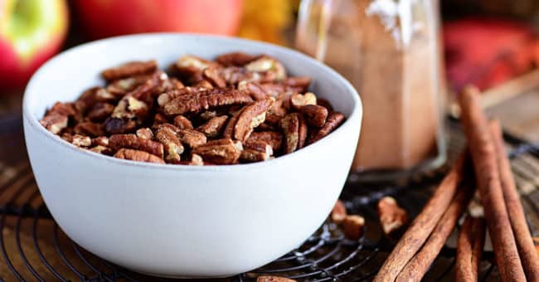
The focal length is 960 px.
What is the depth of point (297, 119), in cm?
35.3
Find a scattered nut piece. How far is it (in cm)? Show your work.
Position in the image: (138, 156)
Edges: (114, 153), (164, 162)
Span in the image = sqrt((164 - 114)^2 + (162 - 153)^2) = 51 px
Actual span: about 1.7 cm
Depth = focal length * actual span / span in the image = 960 * 1.7 / 51 = 32.0 cm
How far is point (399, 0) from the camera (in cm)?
43.5
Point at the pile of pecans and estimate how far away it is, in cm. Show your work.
Position in the image: (196, 112)
Edges: (42, 119), (341, 114)
Span in the image = sqrt((341 - 42)^2 + (119 - 114)^2) = 299 px
Actual span: about 11.0 cm
Depth = focal length * actual span / span in the image = 960 * 11.0 / 299 = 35.3 cm
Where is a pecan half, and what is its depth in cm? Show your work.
Position in the image: (206, 101)
Edges: (163, 108), (248, 94)
Span in the image = sqrt((248 - 163)^2 + (108 - 94)^2) = 86 px
Actual span: about 3.1 cm
Depth = focal length * actual span / span in the image = 960 * 3.1 / 86 = 34.6 cm
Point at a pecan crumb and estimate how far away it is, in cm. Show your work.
Position in the image: (391, 216)
Edges: (384, 196), (399, 232)
Span in the image = sqrt((399 - 384)^2 + (232 - 196)^2) = 39 px
Actual span: about 1.6 cm
Depth = focal length * actual span / span in the image = 960 * 1.6 / 39 = 39.4 cm
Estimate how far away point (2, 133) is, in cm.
47.1
